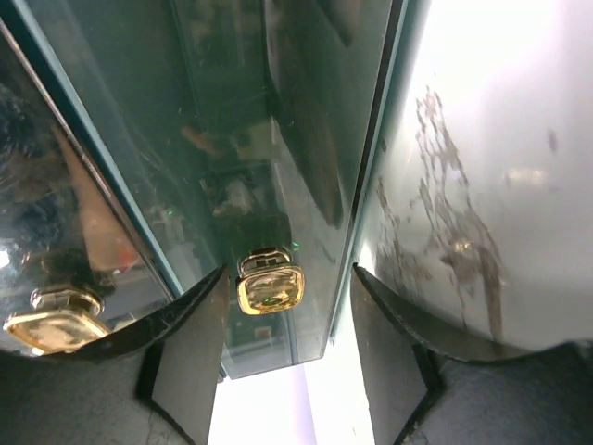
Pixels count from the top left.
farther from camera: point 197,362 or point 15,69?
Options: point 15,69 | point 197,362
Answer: point 197,362
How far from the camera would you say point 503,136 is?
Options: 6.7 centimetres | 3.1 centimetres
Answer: 6.7 centimetres
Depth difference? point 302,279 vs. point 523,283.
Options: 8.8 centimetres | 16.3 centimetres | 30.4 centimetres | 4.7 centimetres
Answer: 8.8 centimetres
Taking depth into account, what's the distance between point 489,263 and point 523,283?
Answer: 0.9 centimetres
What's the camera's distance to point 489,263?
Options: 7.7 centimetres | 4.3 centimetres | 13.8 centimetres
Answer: 7.7 centimetres
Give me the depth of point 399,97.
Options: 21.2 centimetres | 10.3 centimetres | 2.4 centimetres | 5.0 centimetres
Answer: 10.3 centimetres
